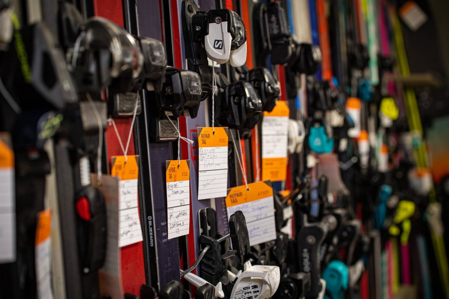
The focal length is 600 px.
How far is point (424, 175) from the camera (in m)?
1.97
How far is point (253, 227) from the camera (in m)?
1.00
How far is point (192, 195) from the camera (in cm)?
90.9
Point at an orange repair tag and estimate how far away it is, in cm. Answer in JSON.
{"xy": [275, 143], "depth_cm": 110.2}
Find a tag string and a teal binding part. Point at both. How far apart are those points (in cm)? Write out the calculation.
Tag string: at (100, 137), depth ≈ 74.1 cm
Teal binding part: at (382, 206), depth ≈ 162.6 cm
Offset in the image plane ≈ 60.7 cm
Depth offset = 162.6 - 74.1 = 88.5 cm
Total distance = sqrt(offset in the image plane^2 + depth offset^2) = sqrt(60.7^2 + 88.5^2) = 107.3 cm
